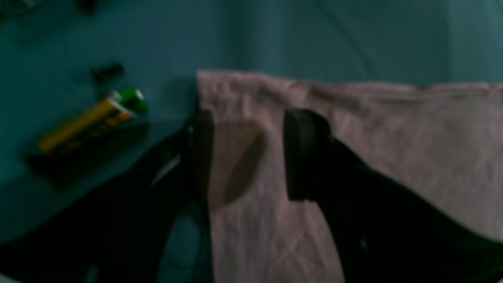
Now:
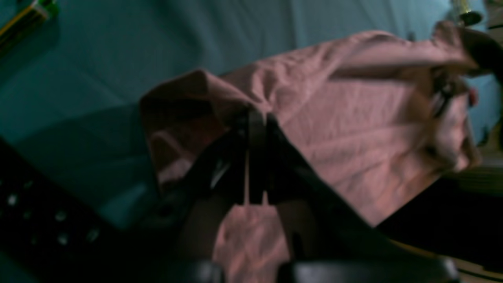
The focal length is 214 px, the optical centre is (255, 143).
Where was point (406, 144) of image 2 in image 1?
out of view
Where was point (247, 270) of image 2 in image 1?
out of view
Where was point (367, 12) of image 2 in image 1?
out of view
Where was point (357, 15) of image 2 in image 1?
out of view
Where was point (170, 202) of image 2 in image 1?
on the gripper
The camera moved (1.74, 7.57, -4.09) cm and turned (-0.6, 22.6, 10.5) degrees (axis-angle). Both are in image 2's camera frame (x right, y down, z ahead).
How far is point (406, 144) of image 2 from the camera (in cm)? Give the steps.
Match in image 1: out of view, so can't triangulate
Depth ≈ 34.3 cm
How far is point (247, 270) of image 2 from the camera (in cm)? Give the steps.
Match in image 1: out of view, so can't triangulate
Depth ≈ 19.1 cm
